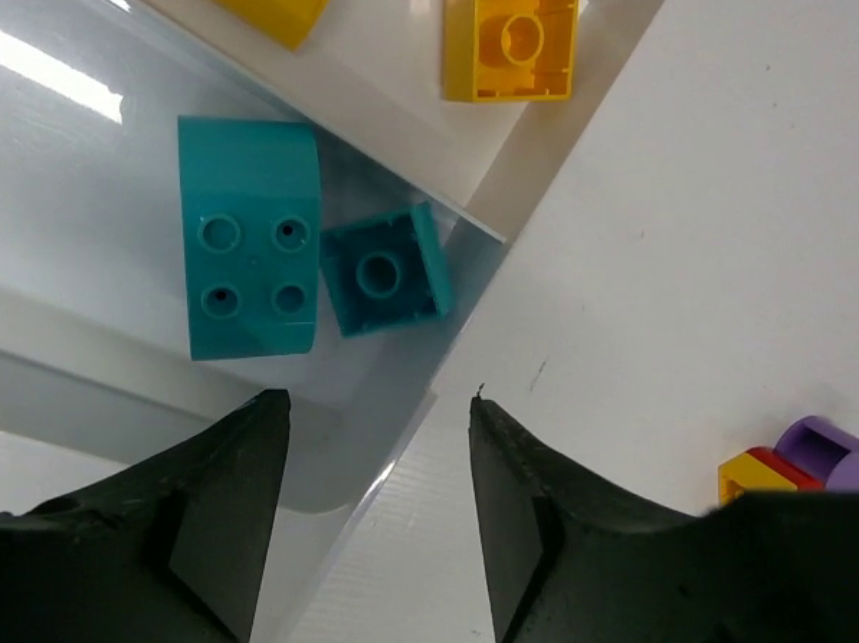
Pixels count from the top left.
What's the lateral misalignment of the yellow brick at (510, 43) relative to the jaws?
0.037 metres to the right.
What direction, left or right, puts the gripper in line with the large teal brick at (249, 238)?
Left.
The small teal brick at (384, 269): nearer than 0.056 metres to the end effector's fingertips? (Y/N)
Y.
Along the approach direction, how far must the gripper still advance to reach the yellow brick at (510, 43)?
Approx. 0.084 metres.
